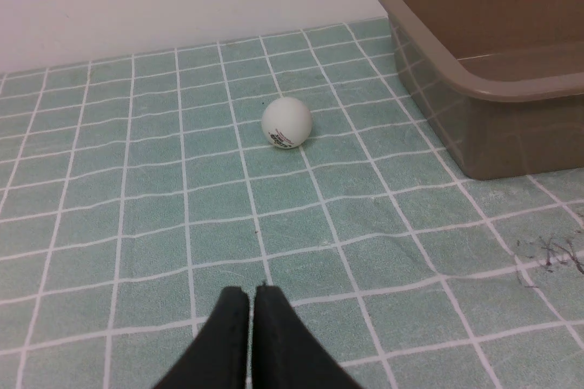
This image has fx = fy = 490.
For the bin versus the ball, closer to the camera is the bin.
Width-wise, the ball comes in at 4 cm.
